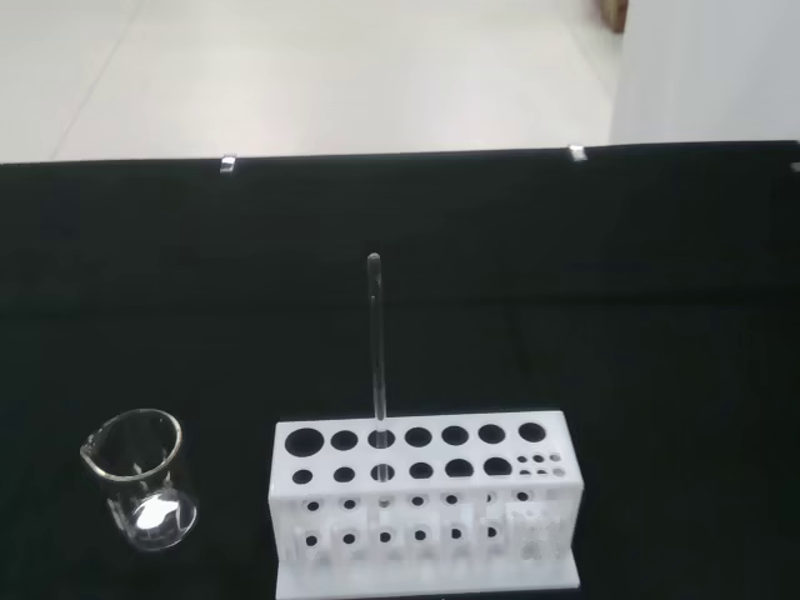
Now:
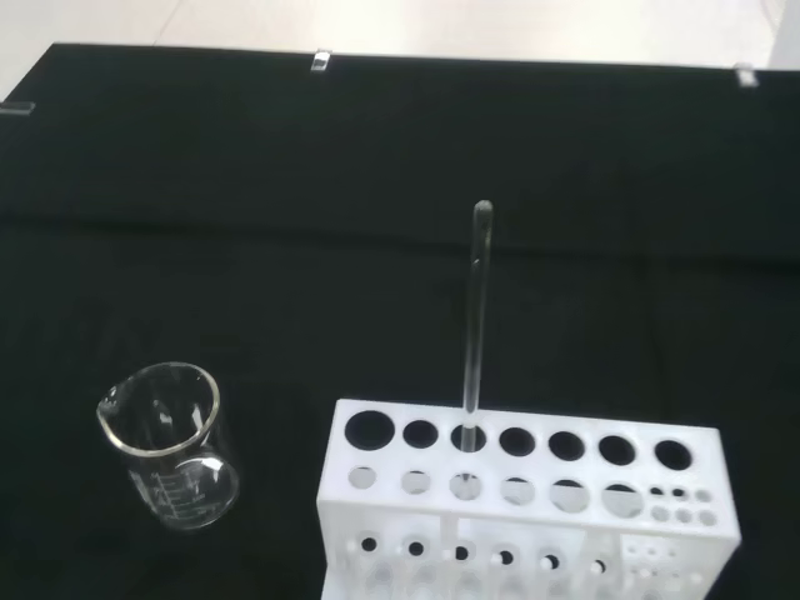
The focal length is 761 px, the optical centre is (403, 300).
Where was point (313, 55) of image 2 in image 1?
[220, 160]
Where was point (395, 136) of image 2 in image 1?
[299, 221]
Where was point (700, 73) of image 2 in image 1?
[541, 153]
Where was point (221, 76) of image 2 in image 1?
[141, 182]
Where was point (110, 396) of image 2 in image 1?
[89, 442]
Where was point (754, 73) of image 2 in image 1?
[583, 150]
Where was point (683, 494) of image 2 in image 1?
[540, 458]
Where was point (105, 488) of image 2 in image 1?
[83, 526]
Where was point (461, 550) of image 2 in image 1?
[385, 535]
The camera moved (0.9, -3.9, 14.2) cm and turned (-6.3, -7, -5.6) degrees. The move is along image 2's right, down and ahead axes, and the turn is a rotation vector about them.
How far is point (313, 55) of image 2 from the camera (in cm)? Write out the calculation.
In image 1: (220, 160)
Lens distortion: small
Corrected for the turn = (220, 160) rotated by (6.3, 7, 5.6) degrees = (331, 62)
Parallax in x = 331 − 313 = 18 px
Pixels from centre = 331 − 403 = -72 px
Depth = (focal length × move right − pixels from centre × move ahead) / parallax = (761 × 0.9 − (-72) × 14.2) / 18 = (684.9 − (-1022.4)) / 18 = 1707.3 / 18 = 94.8 cm
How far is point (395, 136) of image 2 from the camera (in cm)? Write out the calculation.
In image 1: (299, 221)
Lens distortion: small
Corrected for the turn = (299, 221) rotated by (6.3, 7, 5.6) degrees = (404, 131)
Parallax in x = 404 − 395 = 9 px, too small to triangulate
Depth by eye ≈ 82.0 cm
